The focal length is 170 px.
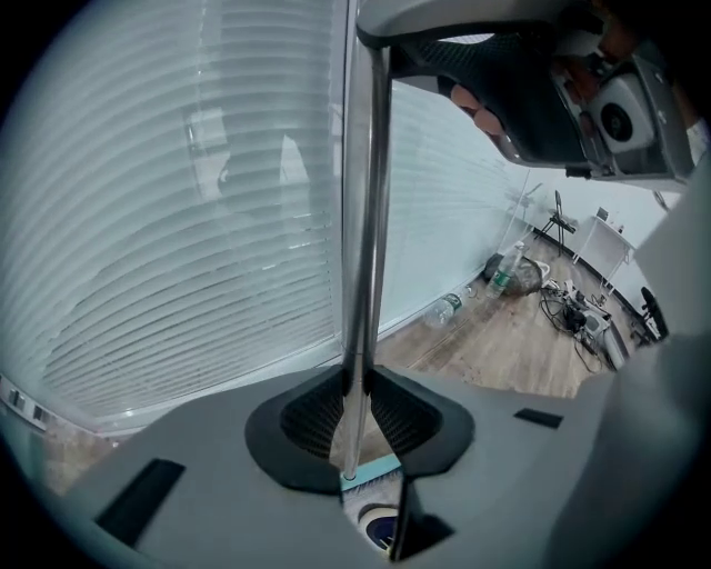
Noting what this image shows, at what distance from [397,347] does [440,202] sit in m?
0.482

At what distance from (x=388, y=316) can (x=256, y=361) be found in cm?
42.5

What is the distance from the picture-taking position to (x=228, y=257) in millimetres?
215

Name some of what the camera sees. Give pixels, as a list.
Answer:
- pole [364, 221]

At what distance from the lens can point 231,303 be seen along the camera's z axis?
0.259 meters

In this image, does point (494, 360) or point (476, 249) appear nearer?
point (494, 360)

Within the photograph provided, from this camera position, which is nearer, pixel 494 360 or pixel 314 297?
pixel 314 297

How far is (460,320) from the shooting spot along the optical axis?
2.215ft

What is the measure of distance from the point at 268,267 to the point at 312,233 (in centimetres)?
9.3

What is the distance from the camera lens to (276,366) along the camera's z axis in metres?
0.419

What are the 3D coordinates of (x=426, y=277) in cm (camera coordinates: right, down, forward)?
(24.2, -2.2, 55.3)

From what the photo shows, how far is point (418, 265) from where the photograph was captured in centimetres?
47.7

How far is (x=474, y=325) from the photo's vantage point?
658mm

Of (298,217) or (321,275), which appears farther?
(321,275)

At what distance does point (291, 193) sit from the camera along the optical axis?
215mm

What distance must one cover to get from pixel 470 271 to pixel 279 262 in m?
0.930

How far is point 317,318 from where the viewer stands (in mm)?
399

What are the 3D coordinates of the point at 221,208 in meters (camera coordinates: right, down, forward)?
(-0.176, -0.099, 0.174)
